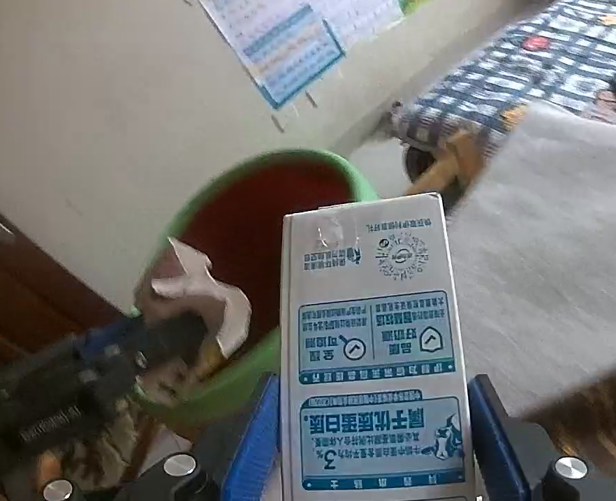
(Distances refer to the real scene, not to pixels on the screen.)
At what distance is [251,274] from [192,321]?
0.838ft

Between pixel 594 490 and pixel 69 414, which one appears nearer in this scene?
pixel 594 490

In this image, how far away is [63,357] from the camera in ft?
0.691

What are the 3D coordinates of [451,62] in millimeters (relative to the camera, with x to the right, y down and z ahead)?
(702, -981, 1969)

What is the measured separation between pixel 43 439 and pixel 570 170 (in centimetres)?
34.3

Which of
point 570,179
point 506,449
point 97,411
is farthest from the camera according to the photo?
point 570,179

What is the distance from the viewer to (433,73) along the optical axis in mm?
1941

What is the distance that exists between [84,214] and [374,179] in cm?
111.0

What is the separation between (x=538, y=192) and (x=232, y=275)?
0.302m

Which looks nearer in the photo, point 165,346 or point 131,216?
point 165,346

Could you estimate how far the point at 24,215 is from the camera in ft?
4.093

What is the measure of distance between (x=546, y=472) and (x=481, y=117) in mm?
901

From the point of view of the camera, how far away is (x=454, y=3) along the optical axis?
5.964 feet

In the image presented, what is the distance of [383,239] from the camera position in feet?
0.400

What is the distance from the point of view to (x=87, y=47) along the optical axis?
1156 millimetres

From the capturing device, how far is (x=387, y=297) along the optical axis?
0.114 meters

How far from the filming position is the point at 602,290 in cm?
20.3

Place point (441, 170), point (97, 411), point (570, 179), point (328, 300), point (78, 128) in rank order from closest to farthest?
point (328, 300)
point (97, 411)
point (570, 179)
point (441, 170)
point (78, 128)

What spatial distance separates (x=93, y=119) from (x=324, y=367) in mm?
1452

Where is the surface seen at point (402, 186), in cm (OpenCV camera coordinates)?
(34.9, -24.3, 156.6)

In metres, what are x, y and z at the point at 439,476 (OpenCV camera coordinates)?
(0.031, 0.055, 0.090)

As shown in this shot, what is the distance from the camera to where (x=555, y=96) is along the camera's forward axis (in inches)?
31.00

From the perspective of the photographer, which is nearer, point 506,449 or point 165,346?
point 506,449
